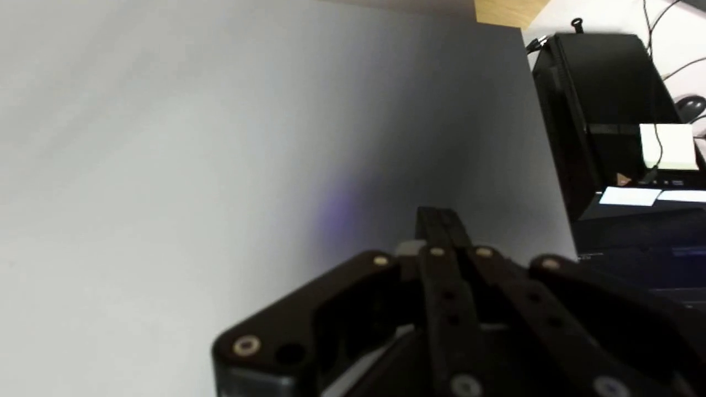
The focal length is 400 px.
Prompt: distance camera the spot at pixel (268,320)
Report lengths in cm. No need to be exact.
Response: about 9 cm

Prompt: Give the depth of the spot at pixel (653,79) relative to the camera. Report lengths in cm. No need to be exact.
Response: about 78 cm

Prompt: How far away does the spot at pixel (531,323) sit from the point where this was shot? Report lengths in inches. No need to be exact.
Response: about 3 in

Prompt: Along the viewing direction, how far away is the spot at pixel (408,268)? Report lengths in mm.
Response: about 127 mm

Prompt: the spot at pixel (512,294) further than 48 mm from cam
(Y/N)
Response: Y

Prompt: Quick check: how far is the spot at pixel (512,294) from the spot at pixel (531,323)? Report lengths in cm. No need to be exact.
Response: about 1 cm

